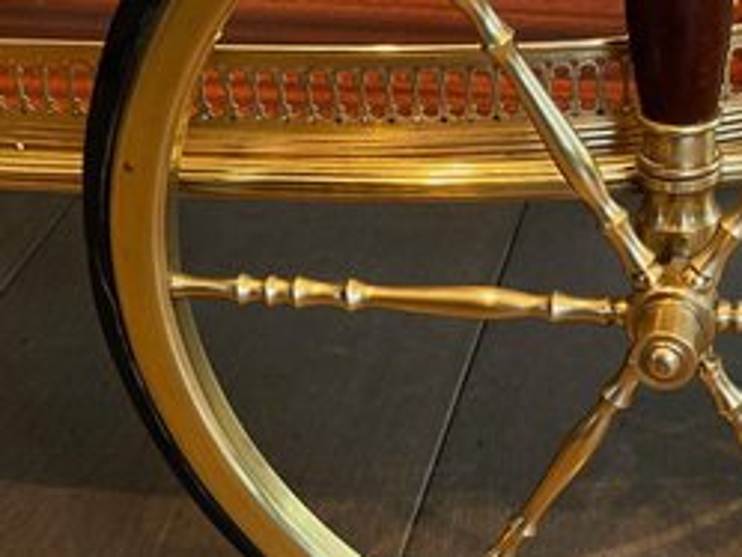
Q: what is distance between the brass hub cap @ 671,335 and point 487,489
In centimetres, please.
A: Estimated: 18.5 cm.
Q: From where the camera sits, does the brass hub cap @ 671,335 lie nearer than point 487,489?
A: yes
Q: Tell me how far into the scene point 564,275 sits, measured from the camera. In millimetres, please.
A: Around 989 mm.
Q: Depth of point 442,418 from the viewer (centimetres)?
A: 89.4 cm from the camera.
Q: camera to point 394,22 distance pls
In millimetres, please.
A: Its depth is about 788 mm.
